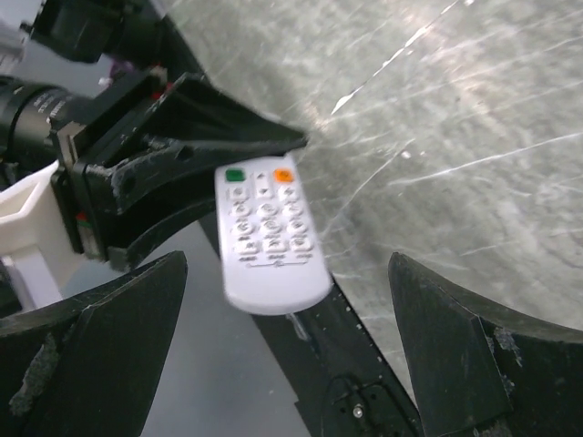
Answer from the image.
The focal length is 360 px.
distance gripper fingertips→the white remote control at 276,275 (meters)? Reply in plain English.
The straight-line distance between the gripper tips and the white remote control at 276,275 is 0.010 m.

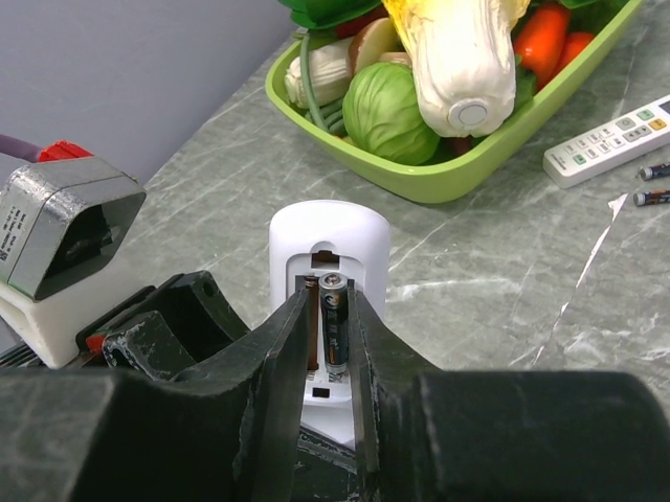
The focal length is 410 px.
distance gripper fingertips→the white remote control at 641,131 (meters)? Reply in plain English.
The straight-line distance between the gripper tips and the white remote control at 641,131 is 0.347 m.

